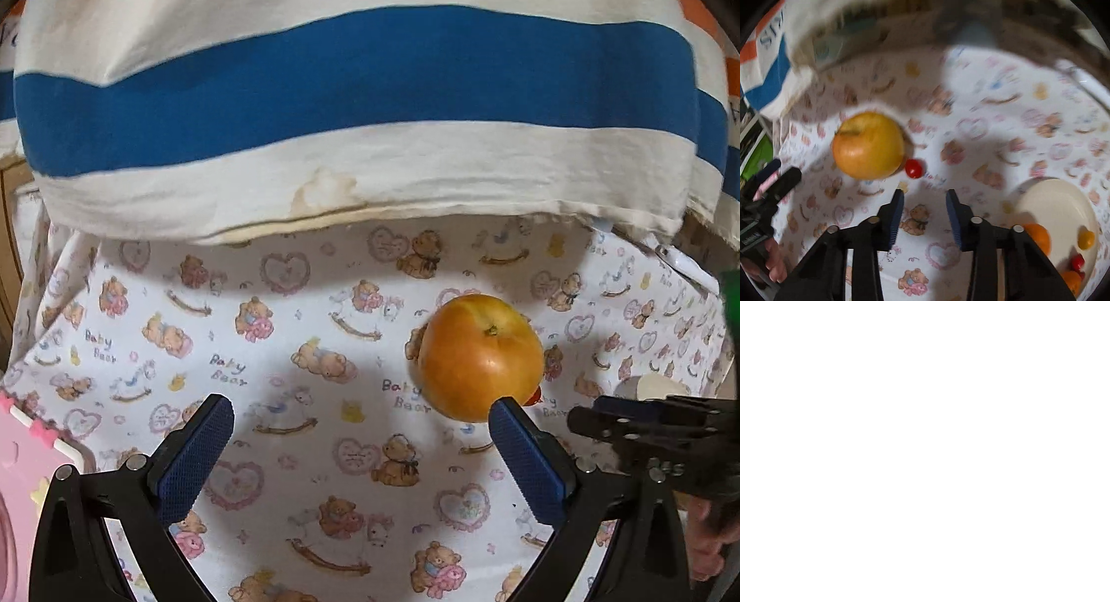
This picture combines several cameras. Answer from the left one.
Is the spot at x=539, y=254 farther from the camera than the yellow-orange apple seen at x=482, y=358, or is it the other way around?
The spot at x=539, y=254 is the farther one.

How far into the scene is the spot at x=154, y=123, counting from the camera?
Somewhere near 10.1 centimeters.

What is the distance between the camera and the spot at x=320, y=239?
About 20.4 centimeters.

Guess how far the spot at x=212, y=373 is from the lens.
Its depth is about 20.0 centimeters.

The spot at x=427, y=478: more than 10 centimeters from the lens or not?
yes

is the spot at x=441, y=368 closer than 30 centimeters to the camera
yes

